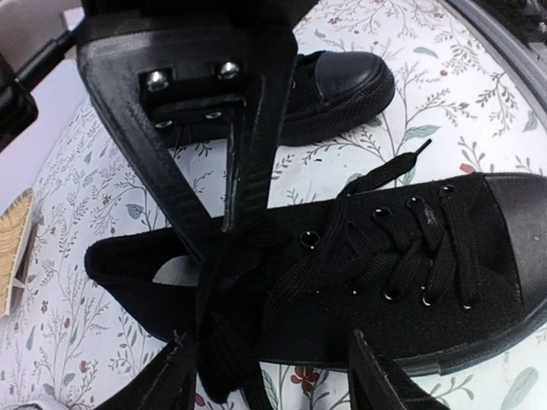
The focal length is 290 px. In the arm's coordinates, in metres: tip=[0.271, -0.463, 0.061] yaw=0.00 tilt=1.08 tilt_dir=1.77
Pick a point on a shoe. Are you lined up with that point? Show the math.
Shoe: pixel (340, 89)
Spot straight below the gripper: (291, 352)
Offset right in the image ≈ 0.043 m
Offset up in the image ≈ 0.151 m
Image right, in the arm's axes = (cos(yaw), sin(yaw)) = (cos(0.00), sin(0.00)) = (1.000, 0.000)
Image up, in the arm's axes = (-sin(yaw), cos(yaw)) = (0.000, 1.000)
Move = offset right × image right + offset up × image up = 0.043 × (1.000, 0.000) + 0.151 × (0.000, 1.000) = (0.043, 0.151) m
Target = tip + move = (0.271, -0.463) + (0.043, 0.151) = (0.314, -0.312) m
Distance to move = √(0.043² + 0.151²) = 0.157 m
Lined up (within 0.02 m)? 0.157 ≥ 0.02, so no
